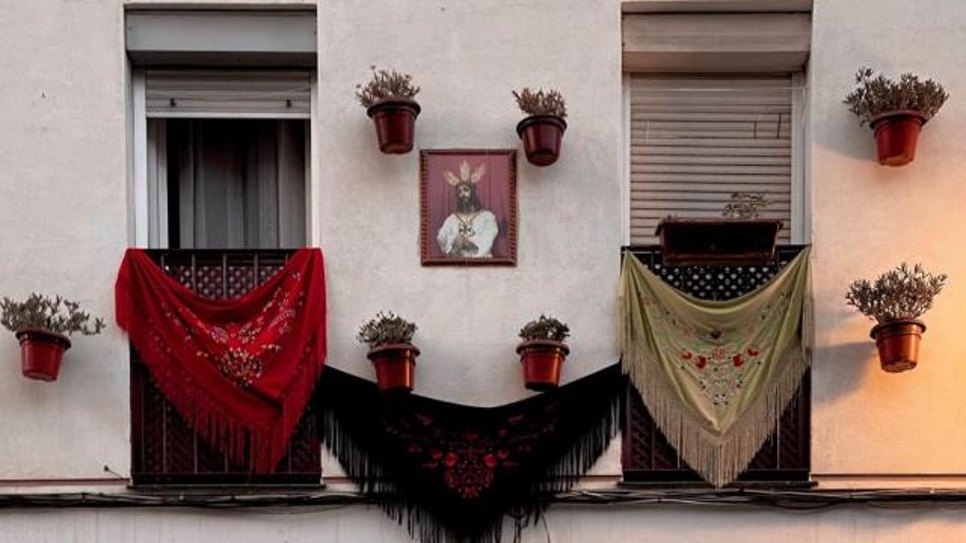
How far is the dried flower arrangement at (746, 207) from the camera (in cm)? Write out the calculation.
Endpoints: (724, 205), (768, 206)
Real span ~ 29.8 cm
Span in pixels = sqrt((768 - 724)**2 + (206 - 205)**2) = 44 px
Focal length ~ 1590 px
Depth = focal length * real span / span in pixels = 1590 * 29.8 / 44 = 1076.9 cm
